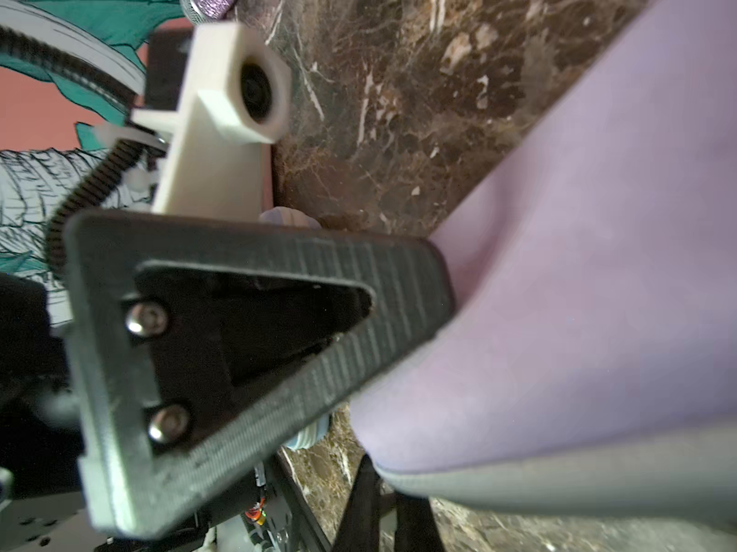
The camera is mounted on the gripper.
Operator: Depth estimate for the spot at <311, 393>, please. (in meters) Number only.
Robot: 0.064
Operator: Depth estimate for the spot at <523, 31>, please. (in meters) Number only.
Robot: 0.116
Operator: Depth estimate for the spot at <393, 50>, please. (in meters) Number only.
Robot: 0.175
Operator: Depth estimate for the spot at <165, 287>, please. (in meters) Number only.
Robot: 0.071
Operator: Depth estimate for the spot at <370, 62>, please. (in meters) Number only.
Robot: 0.191
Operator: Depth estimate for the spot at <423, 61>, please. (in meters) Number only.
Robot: 0.157
